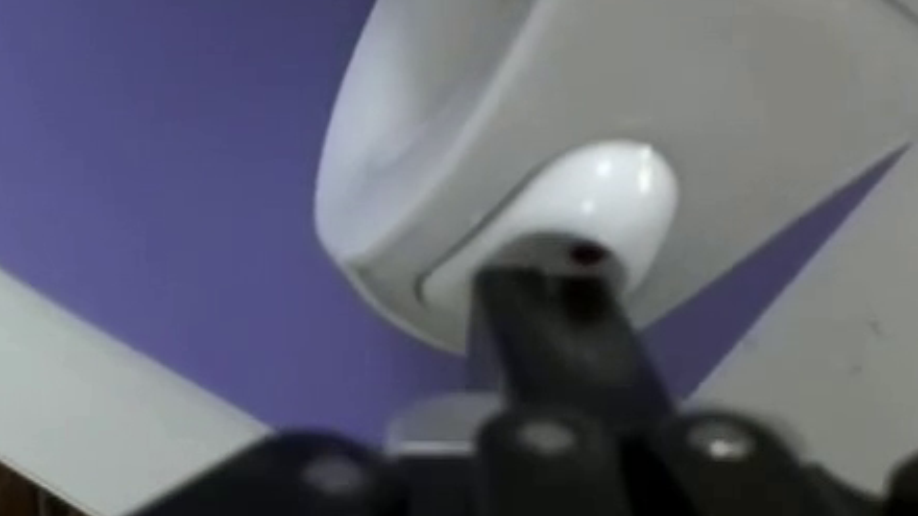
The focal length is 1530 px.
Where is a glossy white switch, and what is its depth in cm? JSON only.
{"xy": [604, 195], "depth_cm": 17.2}
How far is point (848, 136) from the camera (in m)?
0.166
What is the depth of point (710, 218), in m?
0.176
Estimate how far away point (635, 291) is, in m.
0.186
